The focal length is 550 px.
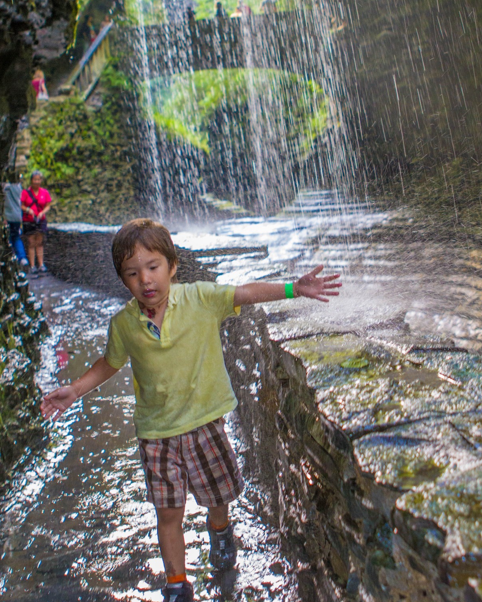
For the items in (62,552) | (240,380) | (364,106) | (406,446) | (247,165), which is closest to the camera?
(406,446)

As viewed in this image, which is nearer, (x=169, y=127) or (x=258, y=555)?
(x=258, y=555)

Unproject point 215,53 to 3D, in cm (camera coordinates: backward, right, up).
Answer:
(-1319, -62, 608)

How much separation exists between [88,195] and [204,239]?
11503mm

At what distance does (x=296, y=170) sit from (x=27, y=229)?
27.6 ft

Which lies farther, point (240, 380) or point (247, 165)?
point (247, 165)

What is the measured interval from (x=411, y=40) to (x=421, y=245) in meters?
4.13

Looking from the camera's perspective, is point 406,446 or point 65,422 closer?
point 406,446

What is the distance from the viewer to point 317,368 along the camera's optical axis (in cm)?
203

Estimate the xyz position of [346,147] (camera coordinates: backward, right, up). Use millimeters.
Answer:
(-10701, 2077, 3027)

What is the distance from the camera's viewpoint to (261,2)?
13.2 metres

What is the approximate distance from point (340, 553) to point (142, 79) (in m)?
17.4

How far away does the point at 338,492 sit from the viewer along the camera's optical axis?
1706 millimetres

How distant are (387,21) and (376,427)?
8.83m

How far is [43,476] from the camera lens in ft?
10.9

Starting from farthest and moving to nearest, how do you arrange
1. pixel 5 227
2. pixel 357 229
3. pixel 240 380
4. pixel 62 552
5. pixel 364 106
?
pixel 364 106 > pixel 357 229 > pixel 5 227 > pixel 240 380 > pixel 62 552

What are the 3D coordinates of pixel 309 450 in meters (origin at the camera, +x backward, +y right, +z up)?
(-1.98, 0.24, -0.52)

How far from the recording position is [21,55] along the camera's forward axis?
4686 millimetres

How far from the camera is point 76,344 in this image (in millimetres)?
5748

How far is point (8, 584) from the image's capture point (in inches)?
93.8

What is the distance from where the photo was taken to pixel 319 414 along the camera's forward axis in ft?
5.91

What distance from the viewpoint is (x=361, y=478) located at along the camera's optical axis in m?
1.46

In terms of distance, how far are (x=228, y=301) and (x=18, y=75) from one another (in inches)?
149
